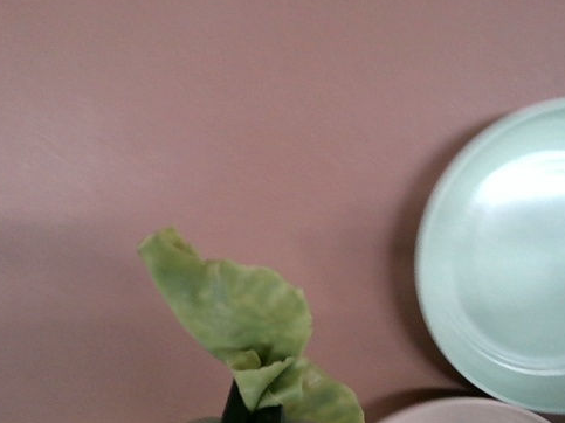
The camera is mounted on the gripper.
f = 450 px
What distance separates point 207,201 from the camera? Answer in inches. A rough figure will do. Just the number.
12
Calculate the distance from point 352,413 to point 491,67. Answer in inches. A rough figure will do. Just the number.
10
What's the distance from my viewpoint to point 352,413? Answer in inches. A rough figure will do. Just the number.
6
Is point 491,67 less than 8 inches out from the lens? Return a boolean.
false
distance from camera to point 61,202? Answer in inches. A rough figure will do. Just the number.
12
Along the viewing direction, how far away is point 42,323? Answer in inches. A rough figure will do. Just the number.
12
